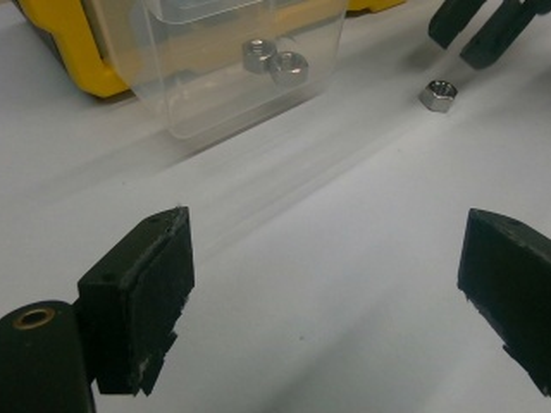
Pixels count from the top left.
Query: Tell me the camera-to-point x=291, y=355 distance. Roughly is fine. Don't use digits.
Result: Sixteen centimetres
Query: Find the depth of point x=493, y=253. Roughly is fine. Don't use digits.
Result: Eight centimetres
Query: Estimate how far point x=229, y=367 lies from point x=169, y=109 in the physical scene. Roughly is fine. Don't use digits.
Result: Thirteen centimetres
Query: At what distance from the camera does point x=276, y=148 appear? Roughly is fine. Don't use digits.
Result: Twenty-four centimetres
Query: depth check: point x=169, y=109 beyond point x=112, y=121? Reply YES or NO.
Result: NO
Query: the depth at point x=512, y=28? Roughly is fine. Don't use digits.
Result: Twenty-one centimetres
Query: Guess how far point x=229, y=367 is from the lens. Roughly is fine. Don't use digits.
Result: Sixteen centimetres
